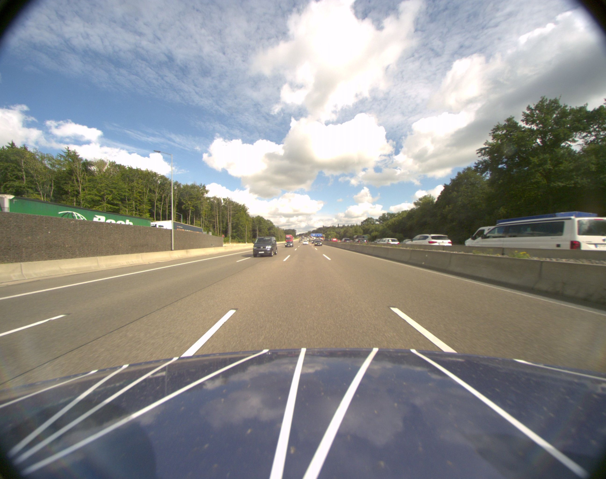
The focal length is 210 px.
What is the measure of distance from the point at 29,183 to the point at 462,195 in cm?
12413

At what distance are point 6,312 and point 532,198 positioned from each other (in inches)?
2323

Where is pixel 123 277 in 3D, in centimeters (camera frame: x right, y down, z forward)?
(-917, 183, 1079)

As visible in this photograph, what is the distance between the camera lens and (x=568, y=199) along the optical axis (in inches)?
1286

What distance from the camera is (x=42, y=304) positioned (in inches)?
247

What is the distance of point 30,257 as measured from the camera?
1293 cm

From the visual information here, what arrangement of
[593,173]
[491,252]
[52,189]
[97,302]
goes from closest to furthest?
[97,302]
[491,252]
[593,173]
[52,189]

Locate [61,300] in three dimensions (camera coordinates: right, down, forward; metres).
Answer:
(-7.62, 1.83, 6.68)

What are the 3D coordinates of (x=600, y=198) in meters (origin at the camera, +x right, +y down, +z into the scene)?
(44.64, -6.46, 32.06)

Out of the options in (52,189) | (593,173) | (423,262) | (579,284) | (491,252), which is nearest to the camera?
(579,284)

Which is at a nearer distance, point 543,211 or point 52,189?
point 543,211

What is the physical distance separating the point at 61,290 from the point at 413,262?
16070mm

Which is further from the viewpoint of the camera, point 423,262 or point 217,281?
point 423,262

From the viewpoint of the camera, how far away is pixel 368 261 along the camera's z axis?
1455cm

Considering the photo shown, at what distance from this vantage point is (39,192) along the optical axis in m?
64.3

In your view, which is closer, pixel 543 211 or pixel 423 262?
pixel 423 262

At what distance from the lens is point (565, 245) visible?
7416 millimetres

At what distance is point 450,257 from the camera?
925 cm

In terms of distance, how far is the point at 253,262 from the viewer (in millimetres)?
16485

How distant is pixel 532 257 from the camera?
708cm

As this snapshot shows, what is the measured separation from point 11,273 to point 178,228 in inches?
998

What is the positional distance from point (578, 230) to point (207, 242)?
135ft

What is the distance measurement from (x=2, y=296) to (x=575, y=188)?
5803cm
